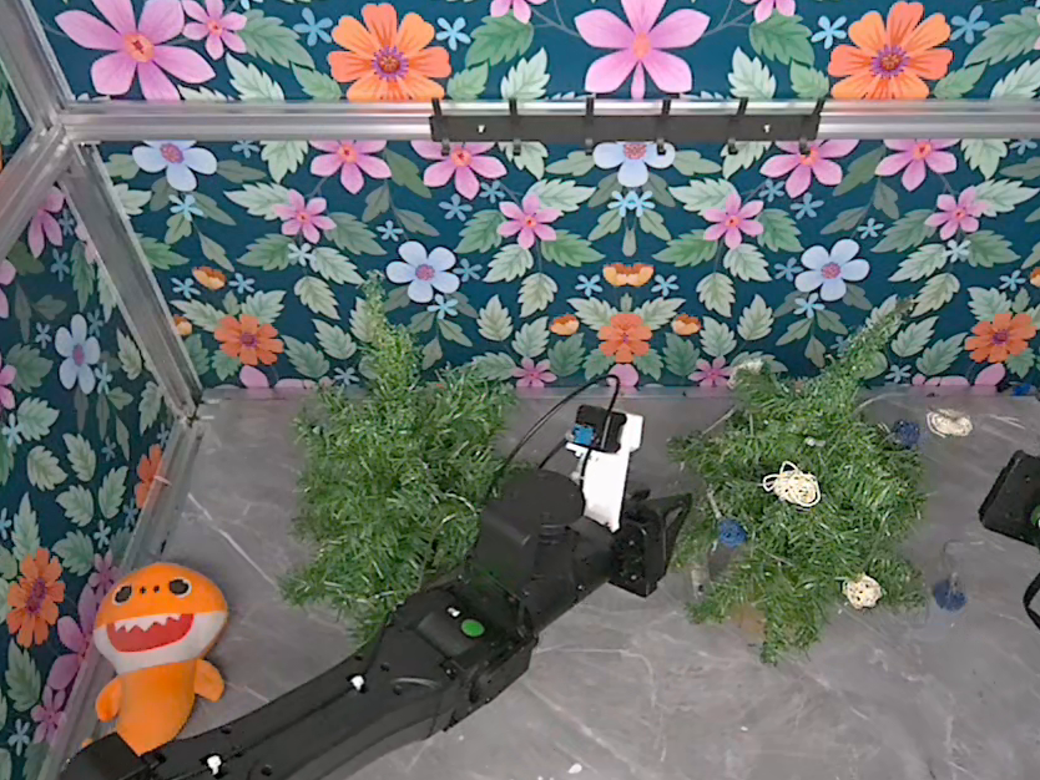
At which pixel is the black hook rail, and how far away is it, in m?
(590, 128), 0.929 m
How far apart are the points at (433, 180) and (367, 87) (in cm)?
12.2
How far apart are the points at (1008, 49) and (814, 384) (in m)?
0.465
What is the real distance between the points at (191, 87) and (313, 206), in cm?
16.9
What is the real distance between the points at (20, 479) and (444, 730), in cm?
60.3
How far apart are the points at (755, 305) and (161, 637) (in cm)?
78.6
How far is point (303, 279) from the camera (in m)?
1.125
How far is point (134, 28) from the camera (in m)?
0.888
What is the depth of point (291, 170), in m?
1.008
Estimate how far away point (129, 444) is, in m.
1.141
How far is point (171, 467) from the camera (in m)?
1.214
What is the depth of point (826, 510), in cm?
79.7
